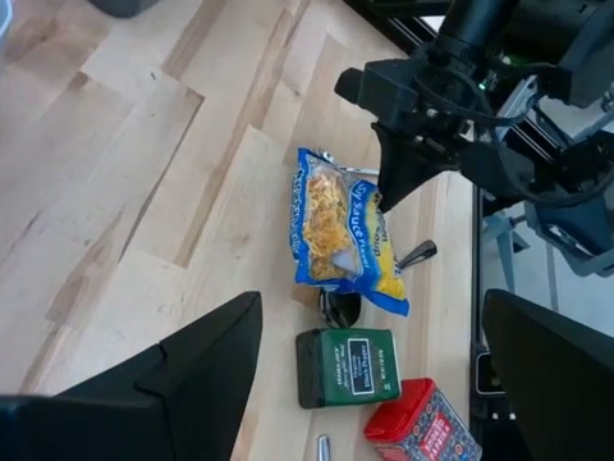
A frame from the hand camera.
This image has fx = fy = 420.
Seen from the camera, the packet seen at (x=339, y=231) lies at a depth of 34.2cm.
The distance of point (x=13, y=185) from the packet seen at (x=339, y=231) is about 22.6cm.
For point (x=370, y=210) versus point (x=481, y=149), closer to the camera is point (x=481, y=149).
